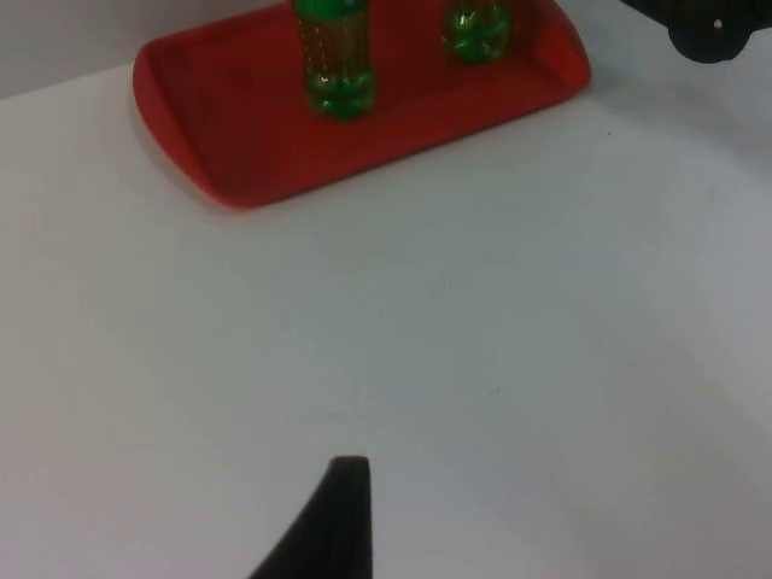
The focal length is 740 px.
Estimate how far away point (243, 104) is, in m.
0.652
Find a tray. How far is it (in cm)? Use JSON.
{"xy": [218, 89], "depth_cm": 66.6}
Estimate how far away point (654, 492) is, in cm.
41.8
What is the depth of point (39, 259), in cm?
54.6
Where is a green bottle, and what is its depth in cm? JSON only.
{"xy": [333, 24], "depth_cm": 56.3}
